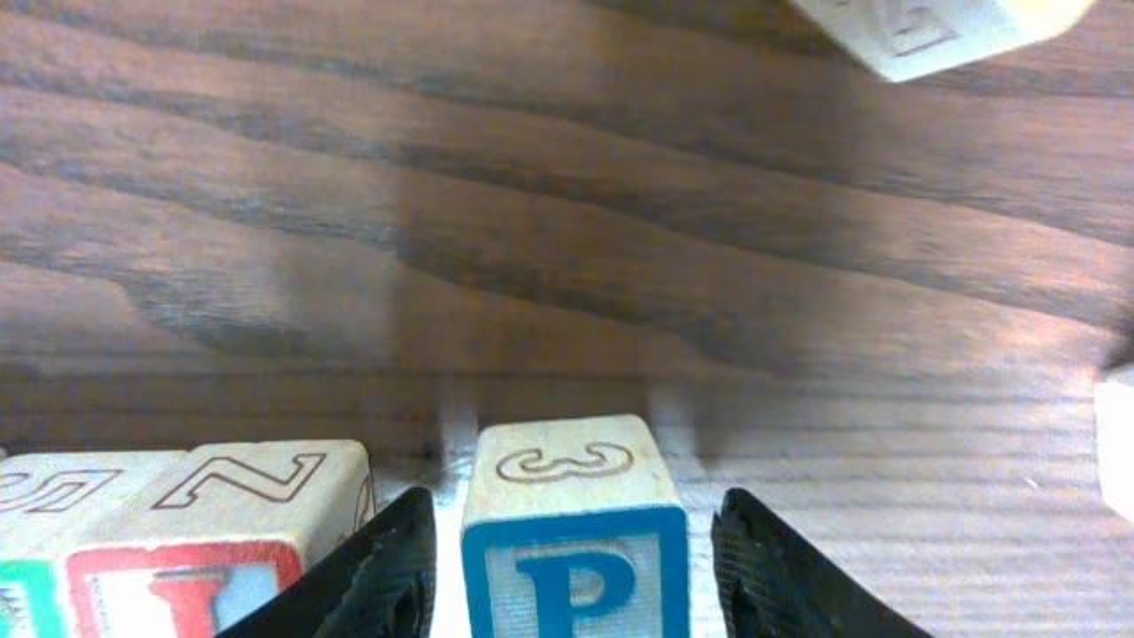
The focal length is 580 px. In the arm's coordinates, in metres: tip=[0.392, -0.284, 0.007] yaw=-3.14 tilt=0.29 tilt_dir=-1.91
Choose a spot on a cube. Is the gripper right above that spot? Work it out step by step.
Cube: at (573, 532)
Going straight down, the gripper lands at: (565, 523)
Offset right in the image: about -0.001 m
Offset up in the image: about 0.010 m
Image right, in the arm's axes = (cos(yaw), sin(yaw)) = (cos(-3.14), sin(-3.14)) = (-1.000, -0.002)
Image up, in the arm's axes = (-sin(yaw), cos(yaw)) = (0.002, -1.000)
Move = offset right * image right + offset up * image up = -0.001 * (-1.000, -0.002) + 0.010 * (0.002, -1.000) = (0.001, -0.010) m
Target = tip + move = (0.392, -0.284) + (0.001, -0.010) = (0.393, -0.294) m
Distance to move = sqrt(0.001^2 + (-0.010)^2) = 0.010 m
Lined up (within 0.02 m)? 0.010 < 0.02, so yes
